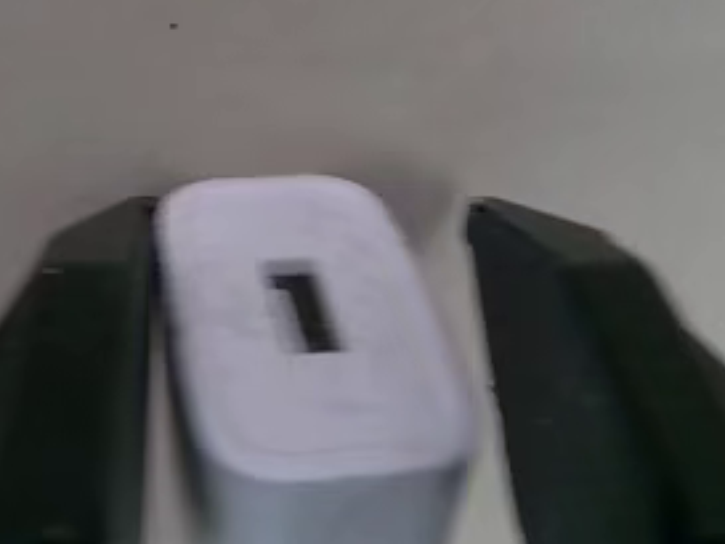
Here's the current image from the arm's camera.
Q: Report the point-to-point distance between the point at (383, 534) and the white charger seen at (312, 444). Roughly is fine. Spell it out. (Use 'NOT_FOUND' if it's out of view.)
A: Eleven millimetres
Q: At what distance from the camera does the point at (551, 165) appear? Roughly is fine. Spell it out.
A: One hundred nine millimetres
